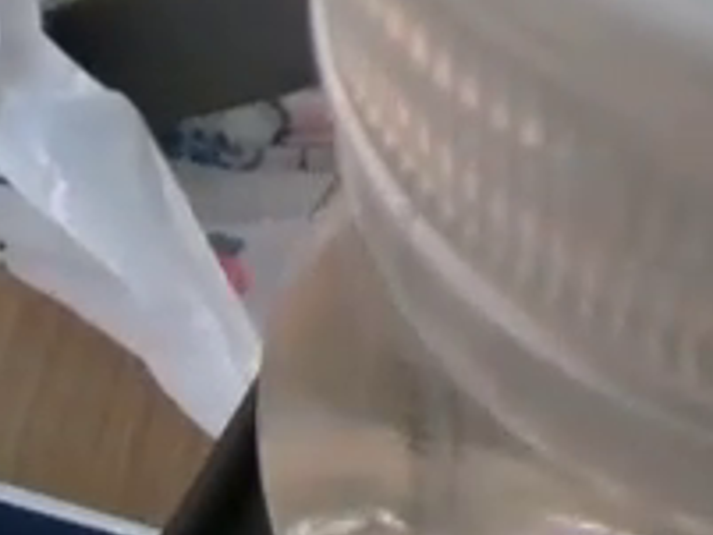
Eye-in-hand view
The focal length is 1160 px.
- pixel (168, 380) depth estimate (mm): 245
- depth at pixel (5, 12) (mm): 220
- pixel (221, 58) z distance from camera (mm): 269
